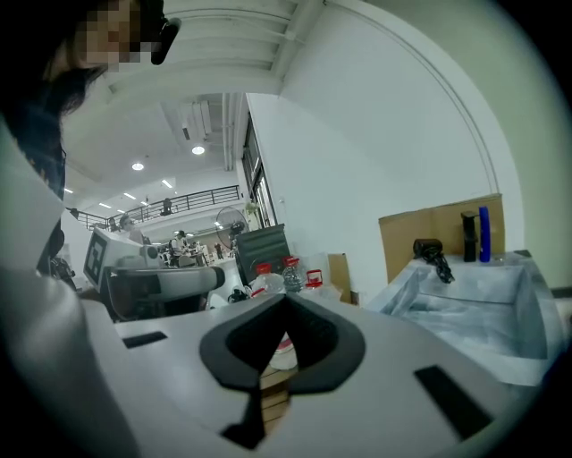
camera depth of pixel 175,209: 185.8 in.
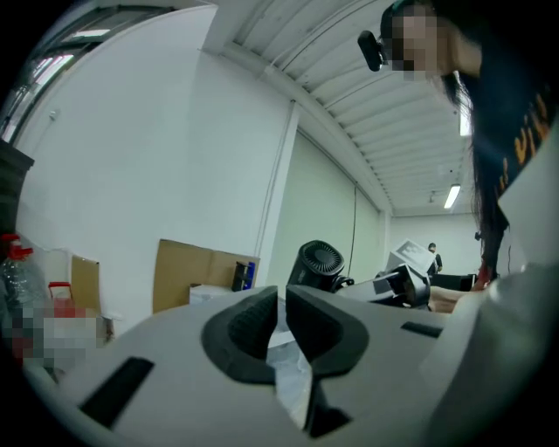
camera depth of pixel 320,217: 61.1 in.
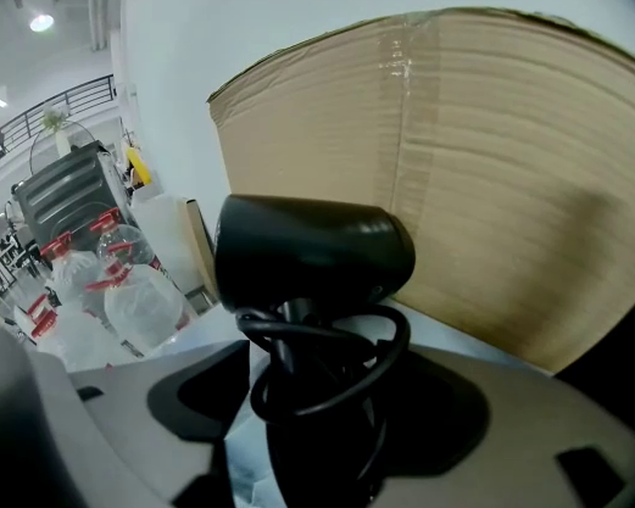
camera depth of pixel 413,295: 5.6 in.
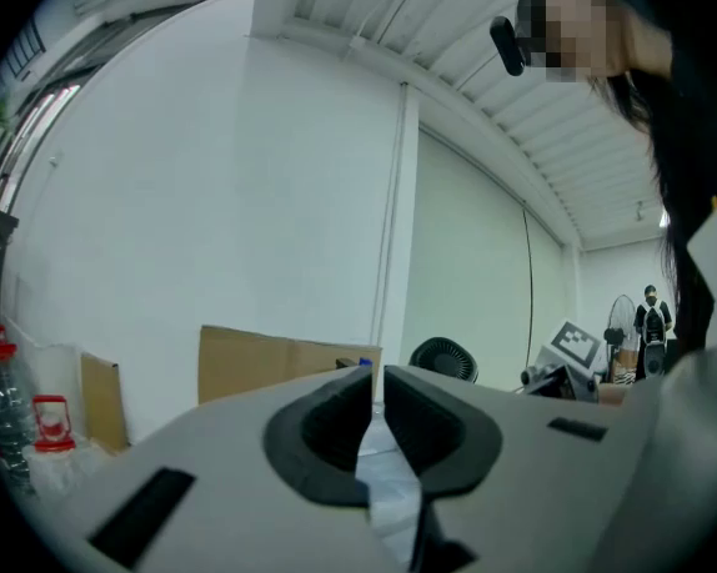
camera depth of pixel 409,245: 29.3 in.
